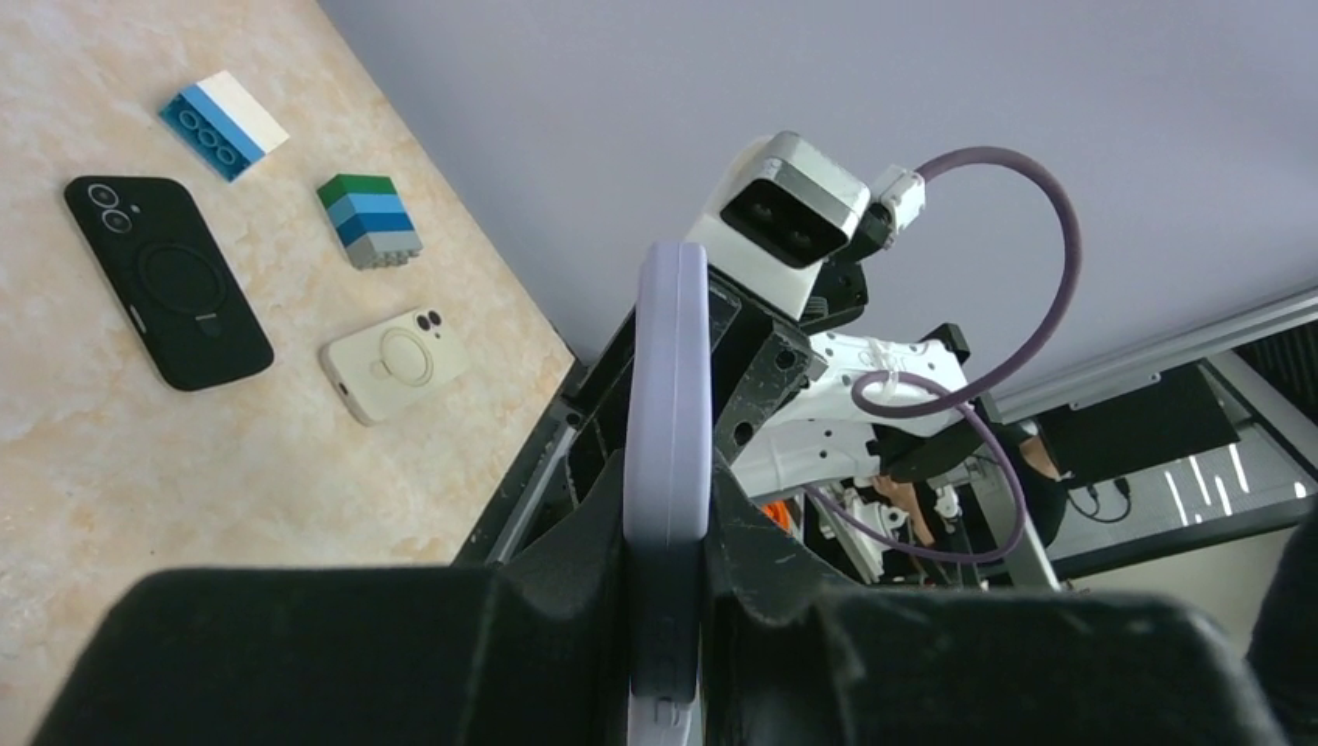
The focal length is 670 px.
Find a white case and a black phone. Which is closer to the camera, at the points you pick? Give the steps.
White case: at (390, 364), depth ≈ 58.6 cm
Black phone: at (139, 218), depth ≈ 44.3 cm
Compare the depths: 44.3 < 58.6
Answer: black phone
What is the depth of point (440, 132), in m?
0.79
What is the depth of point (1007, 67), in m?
0.68
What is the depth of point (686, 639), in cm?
10.2
